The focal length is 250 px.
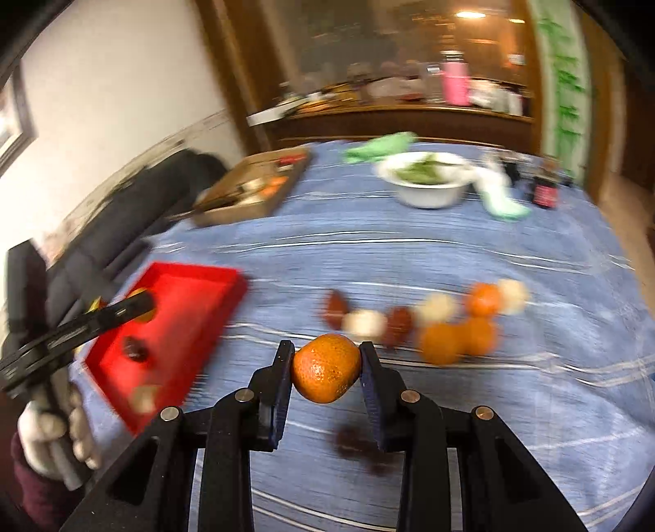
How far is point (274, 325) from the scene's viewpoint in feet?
0.85

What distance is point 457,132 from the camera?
0.59m

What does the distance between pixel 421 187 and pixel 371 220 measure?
0.288 ft

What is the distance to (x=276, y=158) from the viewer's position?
0.63 meters

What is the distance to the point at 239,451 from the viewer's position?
5.4cm

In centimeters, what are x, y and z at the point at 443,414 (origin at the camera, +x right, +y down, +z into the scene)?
(4.0, 4.4, 6.8)

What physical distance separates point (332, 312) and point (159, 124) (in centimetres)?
160.0

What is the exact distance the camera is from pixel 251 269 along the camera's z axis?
0.34 metres

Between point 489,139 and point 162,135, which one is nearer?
point 489,139

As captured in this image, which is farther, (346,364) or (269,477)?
(269,477)

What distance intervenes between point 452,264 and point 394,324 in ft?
0.36

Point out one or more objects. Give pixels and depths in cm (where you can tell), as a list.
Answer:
- blue cloth [409, 254]: 28.3 cm
- tangerine [326, 367]: 9.8 cm
- small dark bottle [543, 192]

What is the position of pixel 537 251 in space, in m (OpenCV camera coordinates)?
(0.276, -0.040, 0.234)

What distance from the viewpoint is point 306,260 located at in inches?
12.70

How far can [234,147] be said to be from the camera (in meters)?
1.48

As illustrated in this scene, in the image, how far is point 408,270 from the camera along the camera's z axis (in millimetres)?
268

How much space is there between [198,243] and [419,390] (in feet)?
1.44
